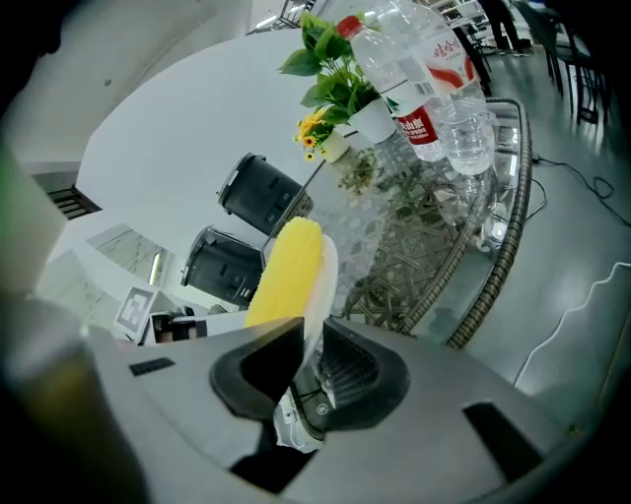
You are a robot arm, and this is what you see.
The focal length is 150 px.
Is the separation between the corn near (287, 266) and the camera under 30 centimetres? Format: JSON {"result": true}
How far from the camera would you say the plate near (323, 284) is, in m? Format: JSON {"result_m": 0.126}
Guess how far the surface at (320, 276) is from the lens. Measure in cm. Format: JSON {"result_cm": 13.0}
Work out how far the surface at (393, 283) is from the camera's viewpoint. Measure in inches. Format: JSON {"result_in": 6.6}
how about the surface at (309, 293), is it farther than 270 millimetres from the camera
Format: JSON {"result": false}
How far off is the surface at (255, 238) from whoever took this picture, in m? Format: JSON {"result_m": 1.799}
